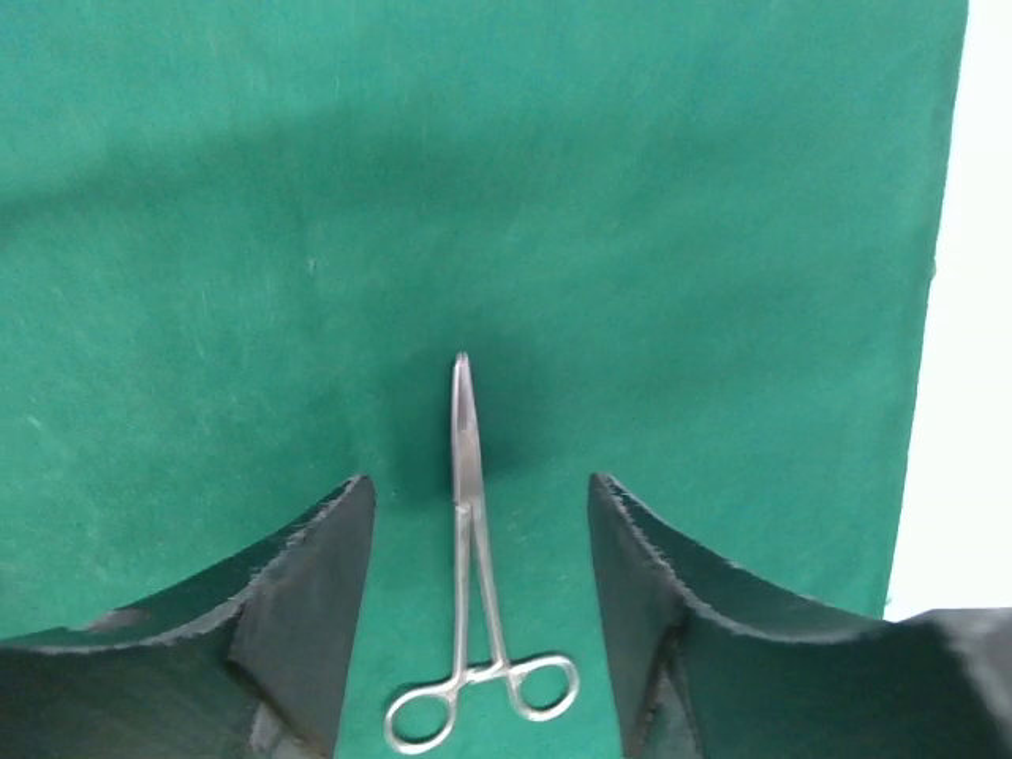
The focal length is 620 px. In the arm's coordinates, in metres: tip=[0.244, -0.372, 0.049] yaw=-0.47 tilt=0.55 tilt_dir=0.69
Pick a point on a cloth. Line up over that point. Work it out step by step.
Cloth: pixel (661, 209)
Where the gripper would land: (461, 437)
Gap right in the image ≈ 0.056 m
Gap up in the image ≈ 0.062 m
Image right, in the arm's axes = (cos(yaw), sin(yaw)) = (cos(-0.47), sin(-0.47)) = (0.892, -0.453)
Image up, in the arm's axes = (-sin(yaw), cos(yaw)) = (0.453, 0.892)
Move = gap right × image right + gap up × image up = 0.056 × (0.892, -0.453) + 0.062 × (0.453, 0.892) = (0.078, 0.030) m
Goal = tip + move = (0.244, -0.372) + (0.078, 0.030) = (0.322, -0.342) m
Distance to move = √(0.078² + 0.030²) = 0.084 m
Lined up before the move (within 0.02 m)? 0.084 ≥ 0.02, so no
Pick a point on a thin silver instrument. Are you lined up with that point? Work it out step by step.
Thin silver instrument: pixel (468, 490)
Where the gripper would land: (461, 437)
Gap right in the image ≈ 0.002 m
Gap up in the image ≈ -0.018 m
Image right, in the arm's axes = (cos(yaw), sin(yaw)) = (cos(-0.47), sin(-0.47)) = (0.892, -0.453)
Image up, in the arm's axes = (-sin(yaw), cos(yaw)) = (0.453, 0.892)
Move = gap right × image right + gap up × image up = 0.002 × (0.892, -0.453) + (-0.018) × (0.453, 0.892) = (-0.006, -0.017) m
Goal = tip + move = (0.244, -0.372) + (-0.006, -0.017) = (0.238, -0.389) m
Distance to move = √((-0.006)² + (-0.017)²) = 0.018 m
Lined up (within 0.02 m)? 0.018 < 0.02, so yes
